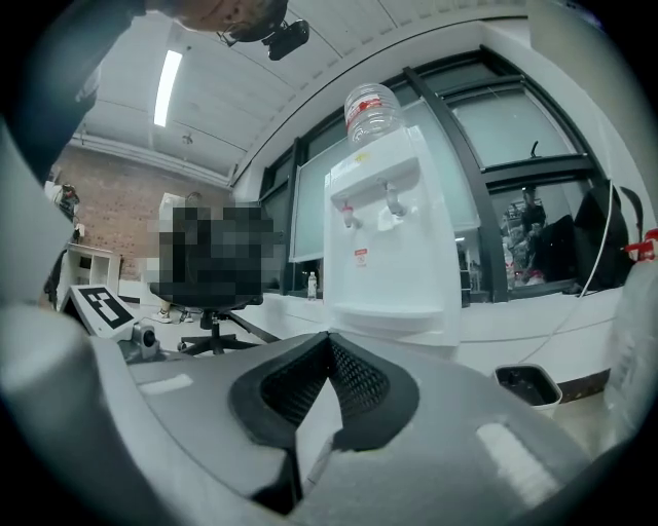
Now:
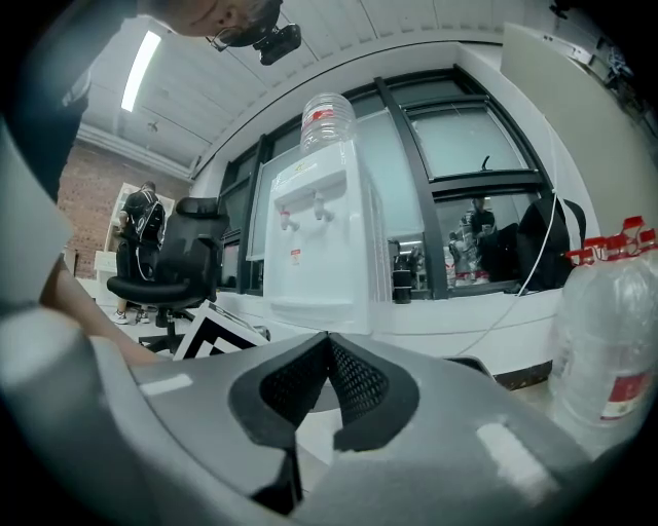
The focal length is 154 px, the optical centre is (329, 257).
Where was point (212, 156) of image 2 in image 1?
[248, 163]
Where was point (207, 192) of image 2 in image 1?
[247, 198]
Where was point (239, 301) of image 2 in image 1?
[283, 303]
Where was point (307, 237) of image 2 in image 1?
[374, 235]
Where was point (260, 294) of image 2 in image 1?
[307, 296]
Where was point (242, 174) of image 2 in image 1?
[279, 178]
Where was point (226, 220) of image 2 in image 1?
[270, 222]
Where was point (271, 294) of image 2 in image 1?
[334, 298]
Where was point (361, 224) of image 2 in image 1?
[447, 217]
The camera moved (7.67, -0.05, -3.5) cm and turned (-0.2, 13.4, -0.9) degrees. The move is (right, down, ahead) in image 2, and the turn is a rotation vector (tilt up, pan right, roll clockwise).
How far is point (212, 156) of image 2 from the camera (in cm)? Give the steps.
In image 1: (248, 163)
Lens distortion: too large to triangulate
Estimated depth ≈ 199.9 cm
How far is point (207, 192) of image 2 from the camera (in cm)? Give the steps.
In image 1: (247, 198)
Lens distortion: too large to triangulate
Estimated depth ≈ 188.1 cm
